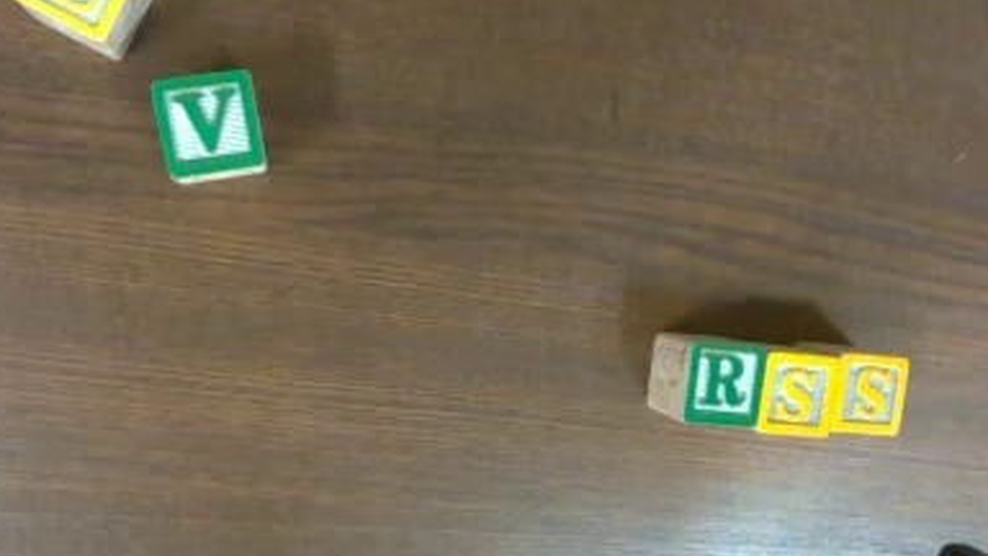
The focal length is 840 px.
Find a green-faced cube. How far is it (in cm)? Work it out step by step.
Position in the image: (209, 122)
Edges: (202, 76), (217, 178)
Size in pixels = sqrt((217 - 202)^2 + (178 - 76)^2) = 103 px
True size: about 3.1 cm
Depth = focal length * true size / size in pixels = 840 * 3.1 / 103 = 25.3 cm
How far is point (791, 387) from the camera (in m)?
0.307
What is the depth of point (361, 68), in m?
0.295
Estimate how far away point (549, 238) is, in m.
0.315
